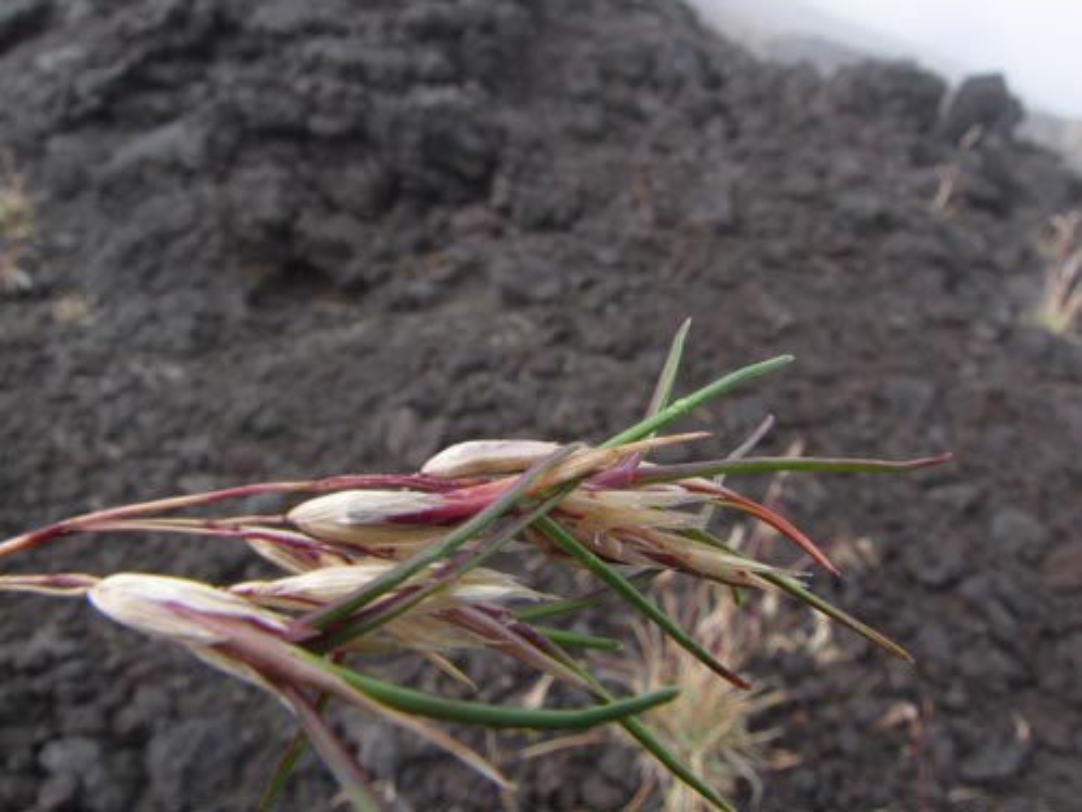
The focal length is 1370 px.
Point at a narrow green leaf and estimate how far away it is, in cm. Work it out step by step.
Position in the image: (780, 466)
Edge pixels: (632, 475), (948, 457)
Apparent size = √((948 − 632)² + (475 − 457)²) = 317 px
Physical size ≈ 3.0 cm
Distance from the camera = focal length × physical size ÷ apparent size = 1370 × 3.0 ÷ 317 = 13.0 cm
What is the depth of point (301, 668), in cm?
12.3
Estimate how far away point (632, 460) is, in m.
0.132
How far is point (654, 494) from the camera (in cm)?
13.2
